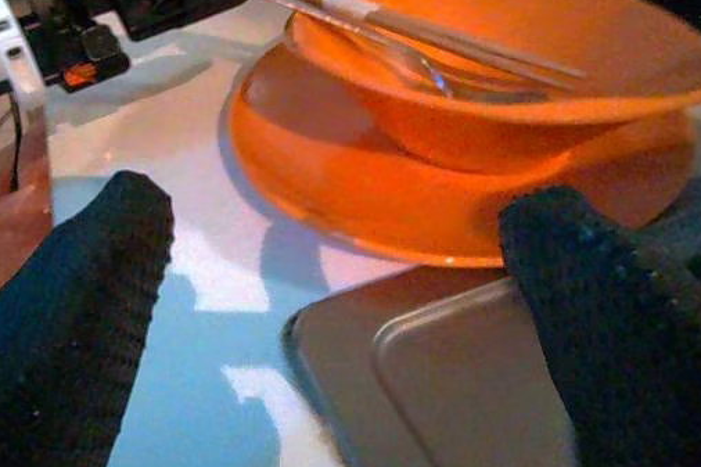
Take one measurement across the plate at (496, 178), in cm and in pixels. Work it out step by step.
Physical size ≈ 18.5 cm
Edge pixels: (232, 135), (665, 206)
Size in the image = sqrt((665 - 232)^2 + (206 - 135)^2) = 439 px
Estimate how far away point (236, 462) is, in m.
0.148
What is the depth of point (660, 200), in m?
0.222
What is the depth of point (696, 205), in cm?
24.3
